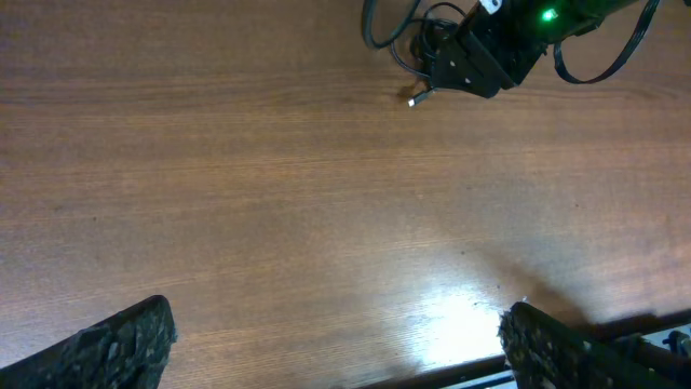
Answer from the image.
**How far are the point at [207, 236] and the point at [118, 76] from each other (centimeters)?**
17.6 centimeters or so.

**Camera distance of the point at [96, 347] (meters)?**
The camera is 0.065 meters from the point at [96, 347].

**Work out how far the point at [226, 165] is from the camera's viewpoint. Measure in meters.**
Roughly 0.354 meters from the viewpoint.

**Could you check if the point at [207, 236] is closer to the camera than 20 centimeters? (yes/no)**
no

